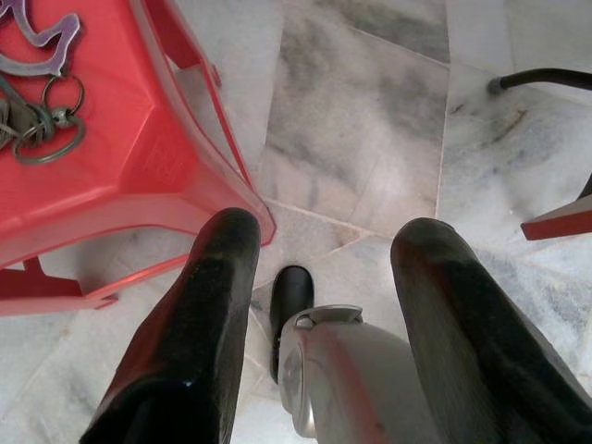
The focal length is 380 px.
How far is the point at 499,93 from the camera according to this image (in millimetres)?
698

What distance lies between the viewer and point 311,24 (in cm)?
68.9

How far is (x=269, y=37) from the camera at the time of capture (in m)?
0.684

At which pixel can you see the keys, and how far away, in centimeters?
(36,115), 18.7 centimeters

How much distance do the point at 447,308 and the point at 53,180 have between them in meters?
0.199

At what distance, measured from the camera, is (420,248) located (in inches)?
3.46

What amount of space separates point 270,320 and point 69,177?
1.616 feet

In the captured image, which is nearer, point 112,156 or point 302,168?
point 112,156

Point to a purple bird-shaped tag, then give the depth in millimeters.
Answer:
(37,42), 194 millimeters

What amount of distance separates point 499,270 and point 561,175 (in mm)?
217

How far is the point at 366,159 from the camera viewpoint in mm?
674

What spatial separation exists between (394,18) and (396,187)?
319mm

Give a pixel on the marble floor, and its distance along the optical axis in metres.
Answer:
[370, 111], 0.682 metres

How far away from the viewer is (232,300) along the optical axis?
2.60 inches

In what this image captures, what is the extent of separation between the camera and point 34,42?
0.193m

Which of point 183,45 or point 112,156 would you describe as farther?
point 183,45

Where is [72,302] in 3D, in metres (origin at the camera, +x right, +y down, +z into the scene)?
(-0.289, 0.101, 0.481)

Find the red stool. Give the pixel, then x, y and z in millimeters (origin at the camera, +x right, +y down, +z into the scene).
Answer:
(140, 177), at (-89, -26, 211)

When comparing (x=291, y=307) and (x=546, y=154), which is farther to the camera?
(x=546, y=154)

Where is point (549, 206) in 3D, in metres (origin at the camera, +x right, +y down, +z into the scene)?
(0.462, -0.032, 0.685)

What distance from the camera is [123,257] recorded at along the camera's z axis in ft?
2.104
